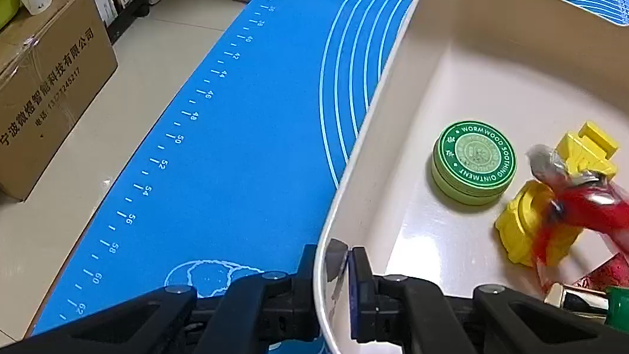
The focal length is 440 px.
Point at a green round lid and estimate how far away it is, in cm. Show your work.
Position in the image: (476, 157)
Edges: (439, 138), (511, 179)
Size in pixels = √((511 - 439)² + (179 - 138)²) = 83 px
True size ≈ 4.8 cm
Depth = focal length × true size / size in pixels = 440 × 4.8 / 83 = 25.4 cm
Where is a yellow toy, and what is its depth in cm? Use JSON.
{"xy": [588, 149], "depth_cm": 25.1}
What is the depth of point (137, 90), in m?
0.881
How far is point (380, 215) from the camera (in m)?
0.230
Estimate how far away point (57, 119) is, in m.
0.752
